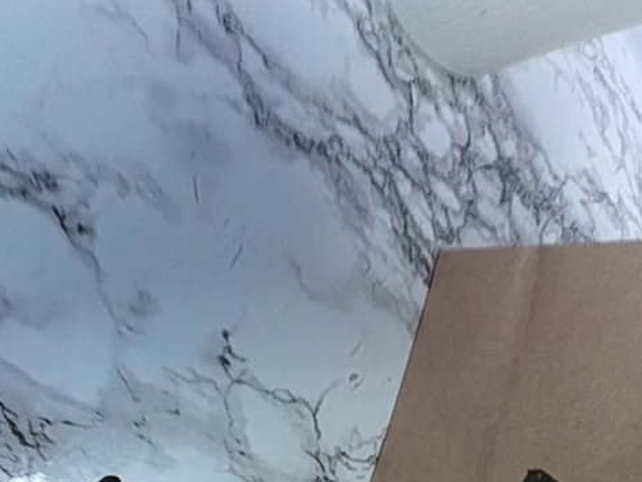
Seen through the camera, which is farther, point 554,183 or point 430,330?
point 554,183

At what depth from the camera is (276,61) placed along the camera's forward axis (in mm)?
185

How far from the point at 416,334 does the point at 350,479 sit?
7.7 cm

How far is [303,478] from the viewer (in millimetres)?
180

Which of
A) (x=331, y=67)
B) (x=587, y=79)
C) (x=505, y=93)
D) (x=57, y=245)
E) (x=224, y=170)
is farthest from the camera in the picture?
(x=587, y=79)

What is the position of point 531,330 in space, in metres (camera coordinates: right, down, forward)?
(0.083, 0.035, 0.166)

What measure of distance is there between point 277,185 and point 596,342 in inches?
5.35

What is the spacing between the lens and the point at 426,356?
206 millimetres

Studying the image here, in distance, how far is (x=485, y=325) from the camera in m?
0.19

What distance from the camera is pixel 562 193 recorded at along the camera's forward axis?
0.30 m

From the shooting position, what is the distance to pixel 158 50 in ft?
0.52

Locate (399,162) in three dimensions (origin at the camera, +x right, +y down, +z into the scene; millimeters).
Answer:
(38, -38, 217)

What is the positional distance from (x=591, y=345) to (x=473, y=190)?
0.401ft

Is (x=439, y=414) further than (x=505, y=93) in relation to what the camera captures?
No

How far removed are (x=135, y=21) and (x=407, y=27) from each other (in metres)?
0.14

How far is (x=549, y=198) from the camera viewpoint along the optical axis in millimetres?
289

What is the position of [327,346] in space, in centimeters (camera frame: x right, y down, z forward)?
(0.3, 4.5, 19.0)

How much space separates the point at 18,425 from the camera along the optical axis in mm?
124

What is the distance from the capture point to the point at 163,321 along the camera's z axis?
155 millimetres

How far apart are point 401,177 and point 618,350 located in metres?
0.13

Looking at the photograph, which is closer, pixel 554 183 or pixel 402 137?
pixel 402 137

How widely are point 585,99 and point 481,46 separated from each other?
193mm

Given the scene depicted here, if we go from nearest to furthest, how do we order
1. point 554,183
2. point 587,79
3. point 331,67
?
point 331,67 → point 554,183 → point 587,79
